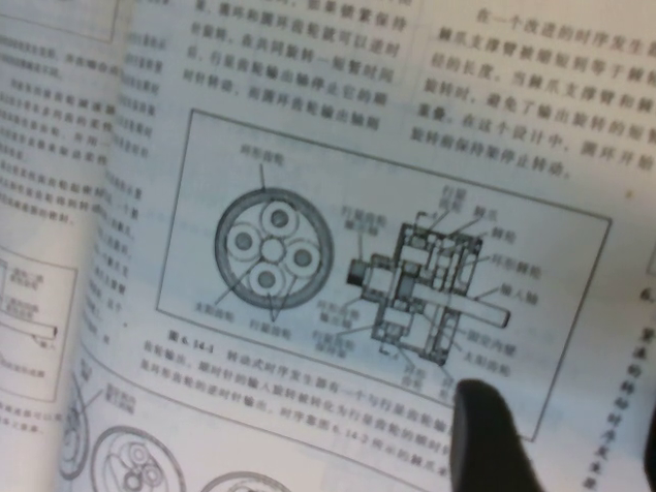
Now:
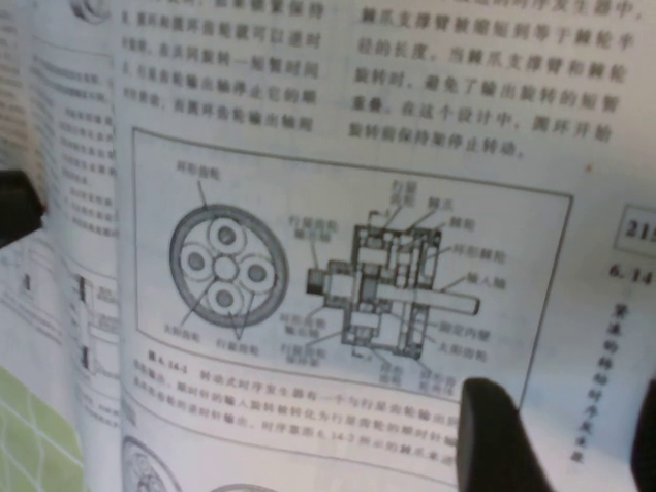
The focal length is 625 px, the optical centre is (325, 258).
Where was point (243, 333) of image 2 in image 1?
[278, 315]
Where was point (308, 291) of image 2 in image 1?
[348, 281]
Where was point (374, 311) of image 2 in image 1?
[407, 310]
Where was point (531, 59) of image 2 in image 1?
[586, 89]
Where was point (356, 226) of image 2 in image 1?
[404, 224]
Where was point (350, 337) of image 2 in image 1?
[380, 333]
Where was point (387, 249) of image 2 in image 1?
[429, 250]
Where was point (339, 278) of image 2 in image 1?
[379, 272]
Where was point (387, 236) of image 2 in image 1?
[431, 237]
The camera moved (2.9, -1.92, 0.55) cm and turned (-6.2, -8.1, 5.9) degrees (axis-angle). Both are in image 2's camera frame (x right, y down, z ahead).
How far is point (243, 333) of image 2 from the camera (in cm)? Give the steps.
Match in image 1: (278, 315)
Lens distortion: small
Without the rotation = (278, 315) rotated by (6.2, 8.1, -5.9) degrees = (369, 247)
Disparity in x = 369 - 243 = 126 px
Pixels from centre = 369 - 325 = 44 px
Depth = (focal length · move right - pixels from centre · move ahead) / disparity = (625 · 2.9 - 44 · 0.55) / 126 = (1812.5 - 24.2) / 126 = 1788.3 / 126 = 14.2 cm
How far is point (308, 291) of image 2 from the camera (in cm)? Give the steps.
Match in image 1: (348, 281)
Lens distortion: small
Without the rotation = (348, 281) rotated by (6.2, 8.1, -5.9) degrees = (436, 206)
Disparity in x = 436 - 308 = 128 px
Pixels from centre = 436 - 325 = 111 px
Depth = (focal length · move right - pixels from centre · move ahead) / disparity = (625 · 2.9 - 111 · 0.55) / 128 = (1812.5 - 61.05) / 128 = 1751.45 / 128 = 13.7 cm
